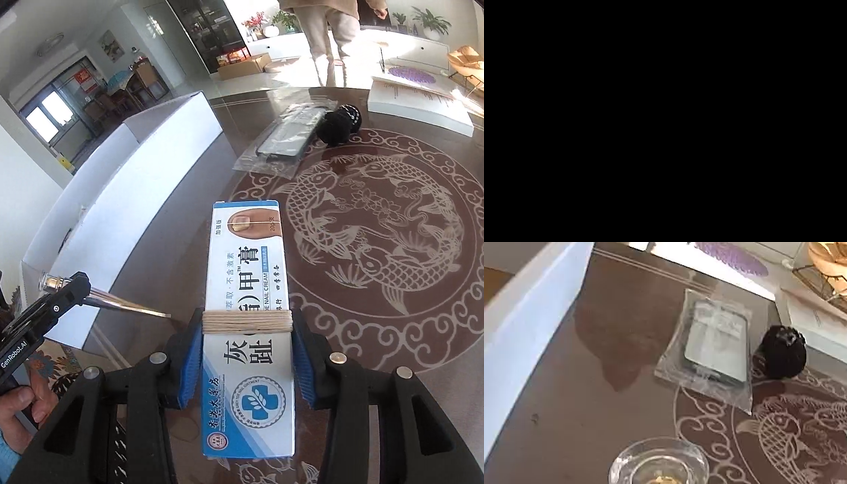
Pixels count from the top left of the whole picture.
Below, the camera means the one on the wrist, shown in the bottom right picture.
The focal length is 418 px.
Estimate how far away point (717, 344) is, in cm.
45.0
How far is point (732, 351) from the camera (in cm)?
44.9
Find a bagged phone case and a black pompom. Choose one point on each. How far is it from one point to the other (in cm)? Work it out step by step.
Bagged phone case: at (717, 349), depth ≈ 44.1 cm
Black pompom: at (782, 353), depth ≈ 44.0 cm
Difference in the image plane ≈ 7.1 cm
Depth difference = 44.1 - 44.0 = 0.1 cm
Total distance = √(difference in the image plane² + depth difference²) = √(7.1² + 0.1²) = 7.1 cm
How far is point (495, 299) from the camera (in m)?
0.206
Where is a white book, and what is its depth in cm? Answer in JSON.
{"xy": [840, 335], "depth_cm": 59.5}
